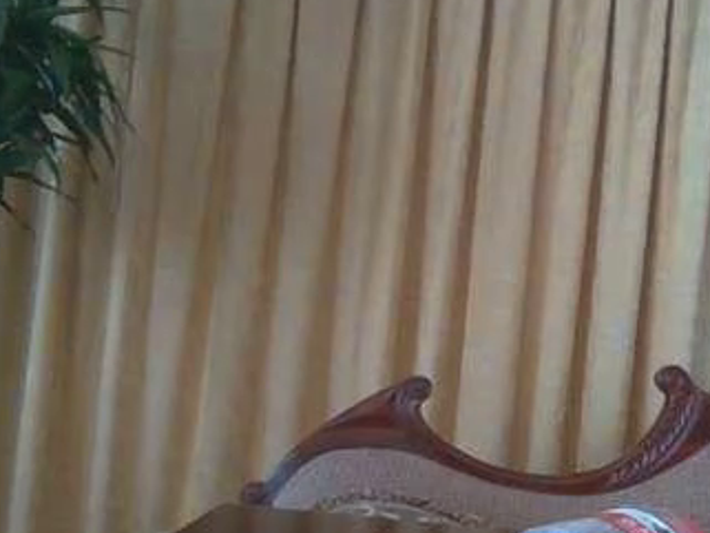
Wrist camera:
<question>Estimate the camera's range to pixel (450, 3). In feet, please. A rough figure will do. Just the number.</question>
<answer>8</answer>
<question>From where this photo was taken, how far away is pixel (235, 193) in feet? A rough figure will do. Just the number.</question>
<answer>8</answer>
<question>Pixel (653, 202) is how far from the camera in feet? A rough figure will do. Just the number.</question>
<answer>8</answer>
